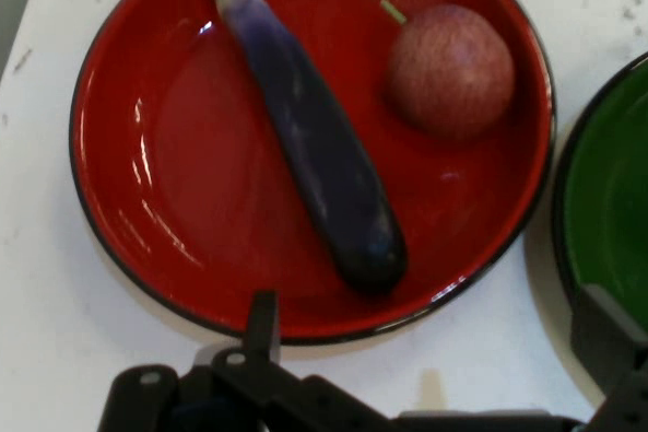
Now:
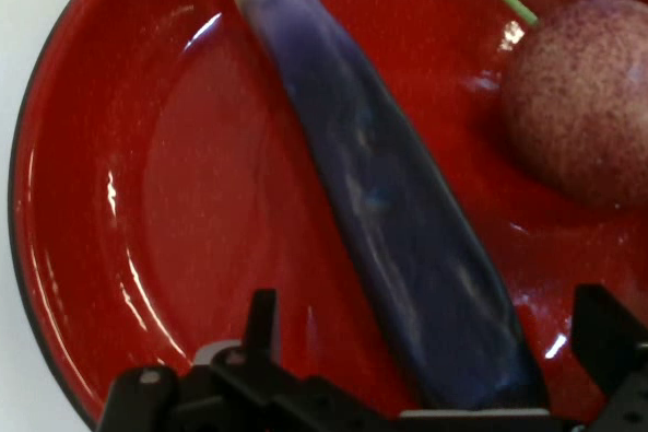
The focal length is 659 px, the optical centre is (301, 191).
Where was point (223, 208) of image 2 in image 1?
[211, 150]
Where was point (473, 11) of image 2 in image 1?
[379, 20]
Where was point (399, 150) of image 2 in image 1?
[319, 101]
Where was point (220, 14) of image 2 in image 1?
[209, 23]
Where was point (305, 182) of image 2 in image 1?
[266, 132]
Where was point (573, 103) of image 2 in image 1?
[419, 66]
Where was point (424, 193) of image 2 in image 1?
[334, 125]
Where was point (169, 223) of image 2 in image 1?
[176, 161]
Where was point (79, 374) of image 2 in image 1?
[119, 241]
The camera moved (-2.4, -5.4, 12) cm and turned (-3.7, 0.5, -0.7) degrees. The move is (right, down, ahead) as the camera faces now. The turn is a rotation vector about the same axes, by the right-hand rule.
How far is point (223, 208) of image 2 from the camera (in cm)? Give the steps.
Match in image 1: (211, 150)
Lens distortion: small
With the camera's turn undone = (211, 150) rotated by (3.7, -0.5, 0.7) degrees = (205, 106)
Disparity in y = 106 - 208 = -102 px
Pixels from centre = 106 - 191 = -85 px
Depth = (focal length · move down - pixels from centre · move ahead) / disparity = (659 · (-5.4) - (-85) · 12) / (-102) = (-3558.6 - (-1020)) / (-102) = -2538.6 / (-102) = 24.9 cm
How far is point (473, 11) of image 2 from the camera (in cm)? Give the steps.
Match in image 1: (379, 20)
Lens distortion: small
With the camera's turn undone = (379, 20) rotated by (3.7, -0.5, 0.7) degrees = (377, -25)
Disparity in x = 377 - 473 = -96 px
Pixels from centre = 377 - 301 = 76 px
Depth = (focal length · move right - pixels from centre · move ahead) / disparity = (659 · (-2.4) - 76 · 12) / (-96) = (-1581.6 - 912) / (-96) = -2493.6 / (-96) = 26.0 cm
